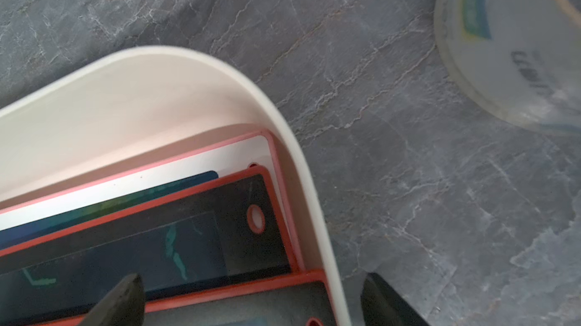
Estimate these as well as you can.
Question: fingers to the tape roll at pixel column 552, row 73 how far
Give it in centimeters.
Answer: 11.5 cm

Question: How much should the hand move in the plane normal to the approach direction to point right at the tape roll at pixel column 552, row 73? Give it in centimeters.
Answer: right: 9.1 cm; up: 6.5 cm

